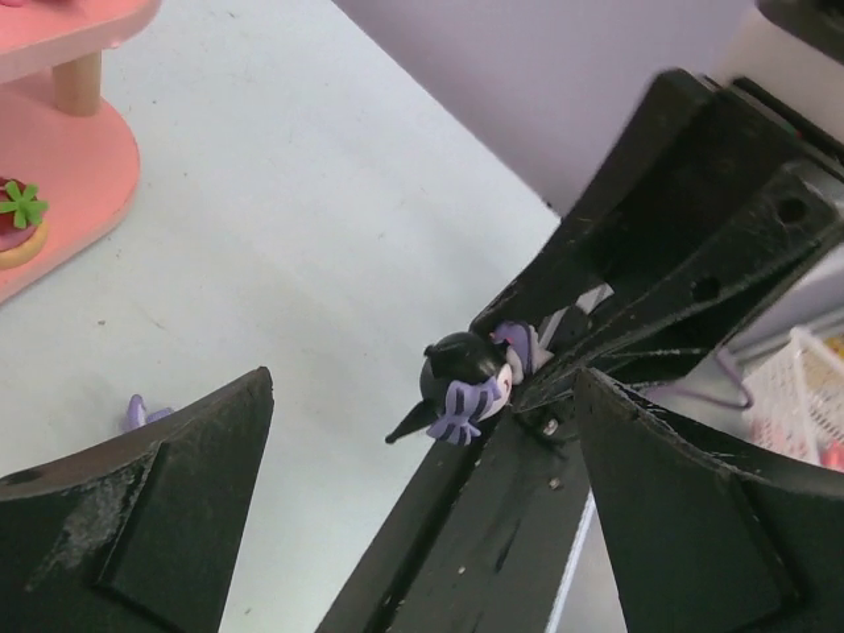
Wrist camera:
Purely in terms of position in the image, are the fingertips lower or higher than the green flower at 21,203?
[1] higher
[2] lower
[2] lower
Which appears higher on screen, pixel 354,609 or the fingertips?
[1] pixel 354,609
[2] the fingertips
[2] the fingertips
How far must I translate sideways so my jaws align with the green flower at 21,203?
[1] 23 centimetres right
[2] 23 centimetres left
[2] 23 centimetres left
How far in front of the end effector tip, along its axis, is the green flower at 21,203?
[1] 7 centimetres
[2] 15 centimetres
[2] 15 centimetres
